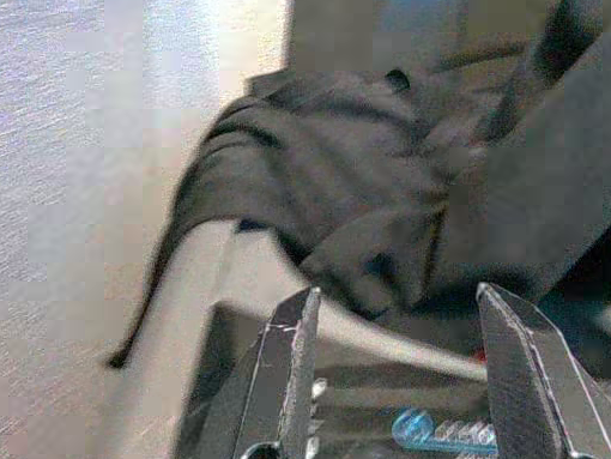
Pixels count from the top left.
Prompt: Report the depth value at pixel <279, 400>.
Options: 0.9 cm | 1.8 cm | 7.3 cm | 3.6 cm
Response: 7.3 cm

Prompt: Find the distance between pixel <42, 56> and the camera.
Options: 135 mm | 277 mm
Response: 277 mm

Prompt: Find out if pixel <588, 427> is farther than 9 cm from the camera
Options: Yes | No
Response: No

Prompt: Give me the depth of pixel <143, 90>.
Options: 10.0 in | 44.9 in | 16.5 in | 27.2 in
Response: 16.5 in

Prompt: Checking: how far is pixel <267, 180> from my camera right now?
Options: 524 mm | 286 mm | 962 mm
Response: 286 mm

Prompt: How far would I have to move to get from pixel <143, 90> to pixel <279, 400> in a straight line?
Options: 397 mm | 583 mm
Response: 397 mm

